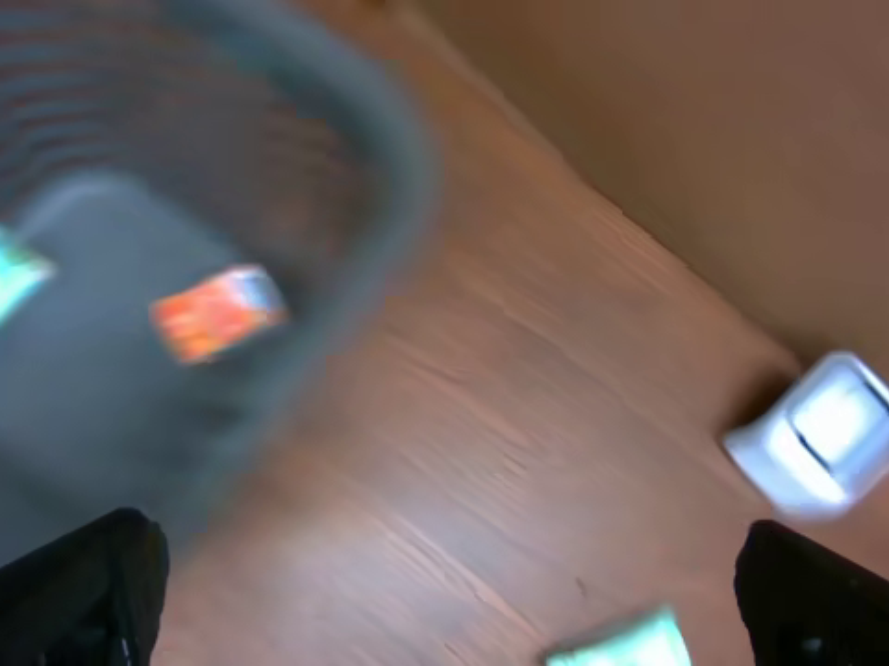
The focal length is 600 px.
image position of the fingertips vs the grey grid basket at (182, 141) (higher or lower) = lower
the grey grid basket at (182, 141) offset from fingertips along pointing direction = 33.1 centimetres
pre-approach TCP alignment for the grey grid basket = left by 17.0 centimetres; up by 1.4 centimetres
